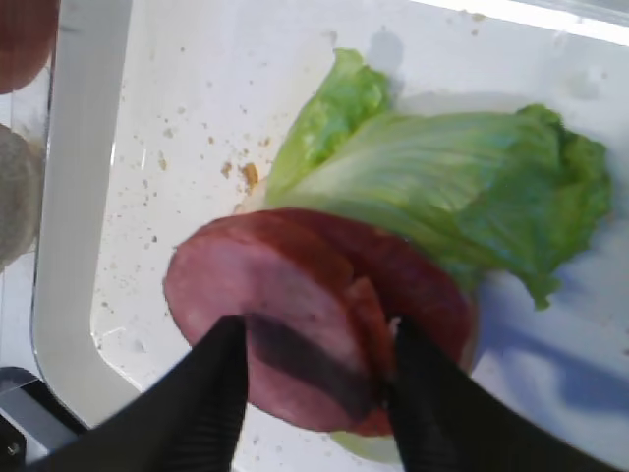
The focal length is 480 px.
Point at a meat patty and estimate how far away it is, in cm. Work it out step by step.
Location: (257, 306)
Edges: (197, 231), (375, 405)
Size in the image = sqrt((375 - 197)^2 + (405 - 231)^2) = 249 px
Real size: about 5.7 cm
Distance = focal length * real size / size in the image = 480 * 5.7 / 249 = 11.0 cm
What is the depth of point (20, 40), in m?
0.193
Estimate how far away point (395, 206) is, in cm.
11.9
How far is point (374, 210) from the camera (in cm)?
12.0
